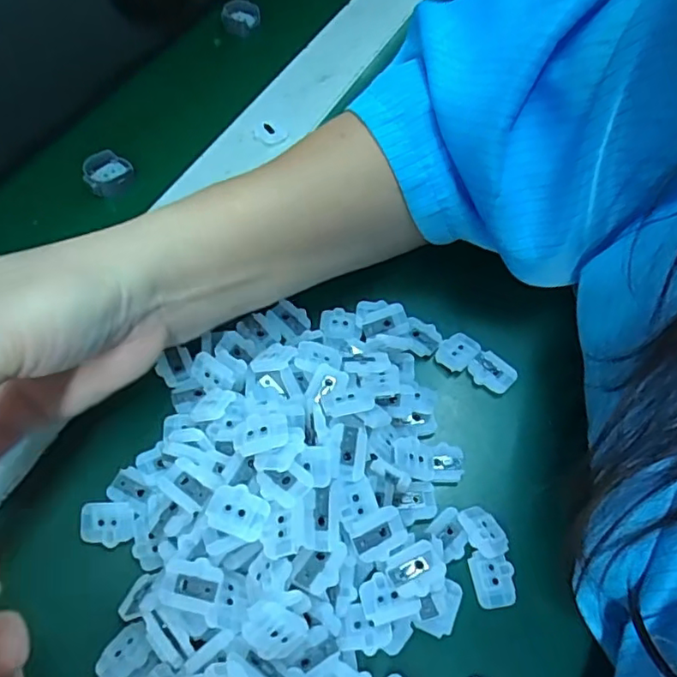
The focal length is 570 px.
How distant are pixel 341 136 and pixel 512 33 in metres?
0.083

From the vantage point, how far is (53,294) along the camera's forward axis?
17.9 cm

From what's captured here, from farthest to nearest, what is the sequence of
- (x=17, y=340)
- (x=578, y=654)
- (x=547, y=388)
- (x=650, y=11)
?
(x=547, y=388)
(x=578, y=654)
(x=650, y=11)
(x=17, y=340)

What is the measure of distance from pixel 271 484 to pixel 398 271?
0.137 metres

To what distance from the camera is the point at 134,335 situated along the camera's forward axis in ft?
0.677

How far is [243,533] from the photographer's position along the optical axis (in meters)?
0.204

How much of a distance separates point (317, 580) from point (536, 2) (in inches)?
9.84

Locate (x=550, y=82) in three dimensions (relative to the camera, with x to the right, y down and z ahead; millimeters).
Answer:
(91, -109, 243)

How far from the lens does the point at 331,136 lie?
0.257 meters

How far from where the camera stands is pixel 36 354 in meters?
0.174

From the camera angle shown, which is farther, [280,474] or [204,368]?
[204,368]

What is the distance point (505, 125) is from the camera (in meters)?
0.242

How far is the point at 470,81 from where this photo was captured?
24.3 centimetres

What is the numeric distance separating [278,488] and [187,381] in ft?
0.272

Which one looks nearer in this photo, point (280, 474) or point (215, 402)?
point (280, 474)

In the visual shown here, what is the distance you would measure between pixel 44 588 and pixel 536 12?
319mm

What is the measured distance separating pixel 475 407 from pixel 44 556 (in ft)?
0.676

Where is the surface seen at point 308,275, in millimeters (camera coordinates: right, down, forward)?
(-14, -29, 257)

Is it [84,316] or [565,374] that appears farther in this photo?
[565,374]

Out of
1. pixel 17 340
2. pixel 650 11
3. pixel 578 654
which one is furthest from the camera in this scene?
pixel 578 654

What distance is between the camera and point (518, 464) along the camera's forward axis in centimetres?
26.5

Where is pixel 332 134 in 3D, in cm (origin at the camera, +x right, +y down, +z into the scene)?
(-0.3, -9.2, 25.7)

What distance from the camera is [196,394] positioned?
26.6 centimetres
